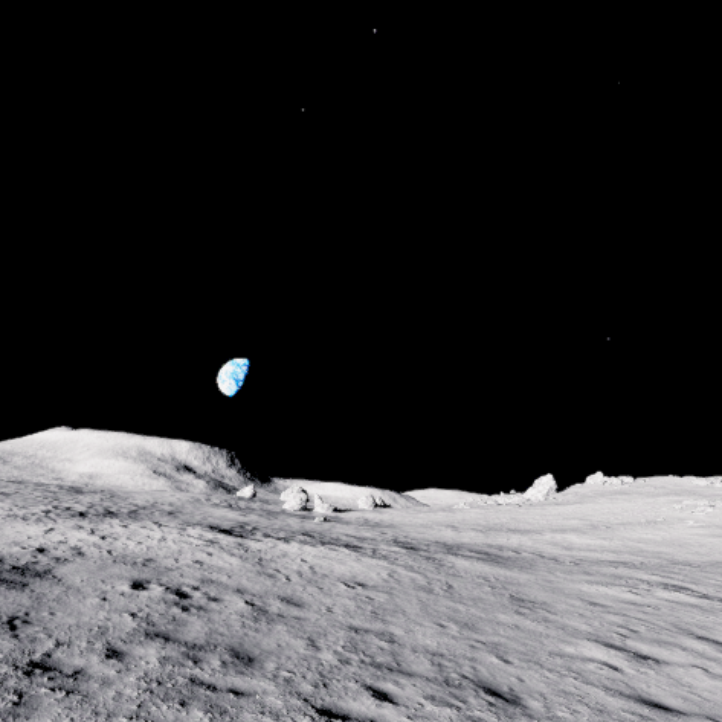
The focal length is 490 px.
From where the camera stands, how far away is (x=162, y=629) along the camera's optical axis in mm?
8683

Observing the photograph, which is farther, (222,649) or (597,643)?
(597,643)

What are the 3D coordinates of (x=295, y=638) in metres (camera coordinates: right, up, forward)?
(-1.25, -5.36, 8.97)

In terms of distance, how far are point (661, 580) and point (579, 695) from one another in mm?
15338

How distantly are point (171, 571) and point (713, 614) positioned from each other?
16.2 metres

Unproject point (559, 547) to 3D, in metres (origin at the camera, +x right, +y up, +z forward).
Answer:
(12.49, -12.00, 30.40)

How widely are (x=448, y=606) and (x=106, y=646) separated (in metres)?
8.64

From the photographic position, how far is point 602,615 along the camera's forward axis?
13.2m

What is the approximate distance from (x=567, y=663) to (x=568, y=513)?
4023 cm

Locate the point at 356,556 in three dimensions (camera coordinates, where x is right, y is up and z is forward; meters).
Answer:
(-0.21, -8.59, 20.58)

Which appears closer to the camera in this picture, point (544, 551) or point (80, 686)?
point (80, 686)

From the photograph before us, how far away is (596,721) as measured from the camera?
22.1 ft

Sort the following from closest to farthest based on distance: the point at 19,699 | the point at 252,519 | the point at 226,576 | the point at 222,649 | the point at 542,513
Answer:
1. the point at 19,699
2. the point at 222,649
3. the point at 226,576
4. the point at 252,519
5. the point at 542,513

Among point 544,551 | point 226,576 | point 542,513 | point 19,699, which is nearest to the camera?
point 19,699

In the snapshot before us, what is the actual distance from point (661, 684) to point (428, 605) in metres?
5.68

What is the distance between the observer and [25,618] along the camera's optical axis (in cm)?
837

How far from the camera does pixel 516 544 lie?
3136cm

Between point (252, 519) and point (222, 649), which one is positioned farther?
point (252, 519)

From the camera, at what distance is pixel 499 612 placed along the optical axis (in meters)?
12.7

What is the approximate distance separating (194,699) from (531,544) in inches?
1179

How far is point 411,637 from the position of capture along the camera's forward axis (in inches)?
387

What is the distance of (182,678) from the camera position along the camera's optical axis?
6656 millimetres

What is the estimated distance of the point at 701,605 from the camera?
50.9 feet
